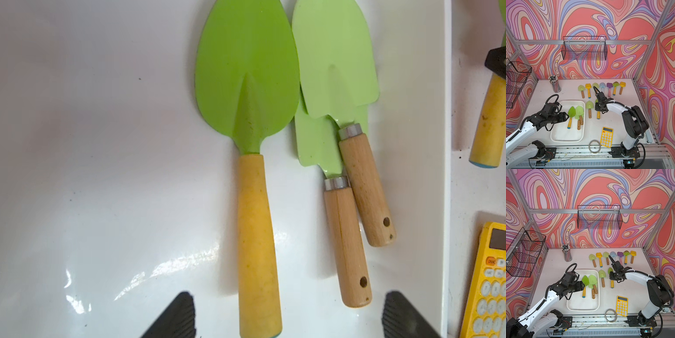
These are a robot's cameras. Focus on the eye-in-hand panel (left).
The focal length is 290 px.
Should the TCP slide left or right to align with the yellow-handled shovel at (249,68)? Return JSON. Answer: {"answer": "left"}
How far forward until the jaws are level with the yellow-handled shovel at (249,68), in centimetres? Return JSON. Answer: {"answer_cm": 13.1}
